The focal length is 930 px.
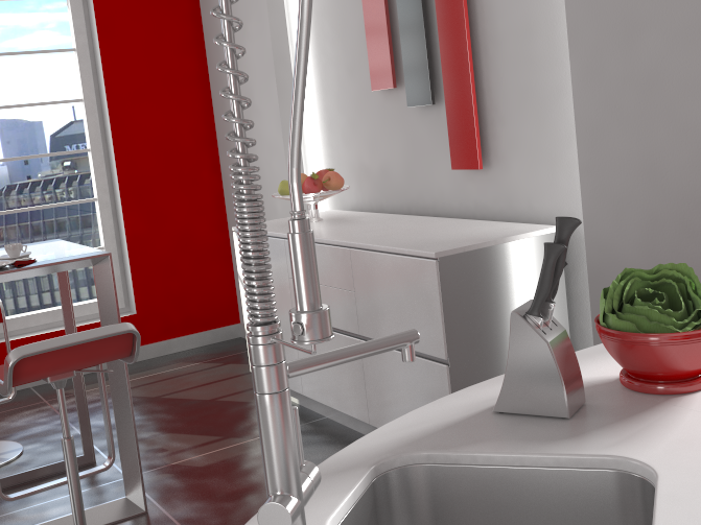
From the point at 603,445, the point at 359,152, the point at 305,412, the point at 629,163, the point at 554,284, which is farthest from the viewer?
the point at 359,152

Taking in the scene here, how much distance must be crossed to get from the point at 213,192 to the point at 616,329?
185 inches

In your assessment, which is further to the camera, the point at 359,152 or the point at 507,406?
the point at 359,152

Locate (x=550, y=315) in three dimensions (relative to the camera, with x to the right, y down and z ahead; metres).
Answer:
(0.33, 0.09, 1.55)

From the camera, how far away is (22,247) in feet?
11.5

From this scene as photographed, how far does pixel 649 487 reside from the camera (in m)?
1.31

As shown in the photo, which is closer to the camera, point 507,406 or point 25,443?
point 507,406

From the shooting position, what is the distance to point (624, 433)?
4.72 feet

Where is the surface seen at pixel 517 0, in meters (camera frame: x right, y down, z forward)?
(0.68, -1.06, 3.69)

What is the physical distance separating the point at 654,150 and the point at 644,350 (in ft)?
5.21

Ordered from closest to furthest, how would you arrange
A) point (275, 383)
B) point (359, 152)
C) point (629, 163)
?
1. point (275, 383)
2. point (629, 163)
3. point (359, 152)

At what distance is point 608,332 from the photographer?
1.60 meters

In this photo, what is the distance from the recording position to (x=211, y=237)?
6.07m

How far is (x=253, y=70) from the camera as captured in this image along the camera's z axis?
539 centimetres

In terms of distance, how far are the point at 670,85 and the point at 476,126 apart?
3.91 ft

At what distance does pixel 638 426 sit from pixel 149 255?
15.6ft

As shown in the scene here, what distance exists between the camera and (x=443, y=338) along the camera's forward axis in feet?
11.1

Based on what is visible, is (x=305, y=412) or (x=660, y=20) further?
(x=305, y=412)

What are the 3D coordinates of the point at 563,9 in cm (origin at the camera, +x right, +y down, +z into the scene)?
(81, -96, 348)

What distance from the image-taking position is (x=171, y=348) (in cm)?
598

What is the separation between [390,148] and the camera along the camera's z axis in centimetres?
468

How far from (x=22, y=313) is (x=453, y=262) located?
3276 millimetres

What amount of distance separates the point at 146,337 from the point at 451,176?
2.55m
